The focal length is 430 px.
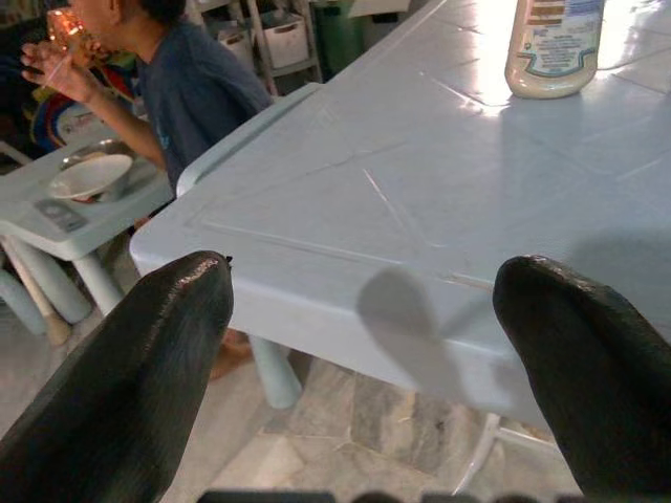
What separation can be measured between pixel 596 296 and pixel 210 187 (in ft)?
0.82

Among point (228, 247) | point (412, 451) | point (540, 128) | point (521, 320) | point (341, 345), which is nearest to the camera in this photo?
point (521, 320)

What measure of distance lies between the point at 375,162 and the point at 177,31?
0.63 meters

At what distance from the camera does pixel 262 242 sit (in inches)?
8.80

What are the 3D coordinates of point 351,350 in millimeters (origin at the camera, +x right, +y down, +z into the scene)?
(6, 42, 183)

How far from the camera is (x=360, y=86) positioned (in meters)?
0.41

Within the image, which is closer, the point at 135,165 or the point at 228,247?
the point at 228,247

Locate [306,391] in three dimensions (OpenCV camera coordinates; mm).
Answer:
(-75, 332, 1014)

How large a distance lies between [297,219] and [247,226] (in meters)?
0.03

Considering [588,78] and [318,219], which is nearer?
[318,219]

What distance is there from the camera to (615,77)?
328 millimetres

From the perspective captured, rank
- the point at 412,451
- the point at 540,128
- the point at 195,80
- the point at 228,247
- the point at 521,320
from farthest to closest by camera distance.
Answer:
the point at 412,451 > the point at 195,80 > the point at 540,128 > the point at 228,247 > the point at 521,320

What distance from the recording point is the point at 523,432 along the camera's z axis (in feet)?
2.61

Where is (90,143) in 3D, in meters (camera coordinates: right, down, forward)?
(-0.658, -0.288, 1.131)

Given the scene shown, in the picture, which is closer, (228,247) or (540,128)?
(228,247)

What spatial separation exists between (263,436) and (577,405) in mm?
974

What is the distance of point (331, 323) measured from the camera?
0.18 metres

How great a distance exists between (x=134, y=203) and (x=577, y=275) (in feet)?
3.09

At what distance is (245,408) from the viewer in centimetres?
100.3

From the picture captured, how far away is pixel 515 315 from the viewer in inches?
3.66

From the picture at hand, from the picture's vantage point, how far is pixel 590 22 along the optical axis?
27.9 centimetres

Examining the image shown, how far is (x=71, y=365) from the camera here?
0.200 ft

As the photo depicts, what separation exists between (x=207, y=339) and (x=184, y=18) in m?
0.83
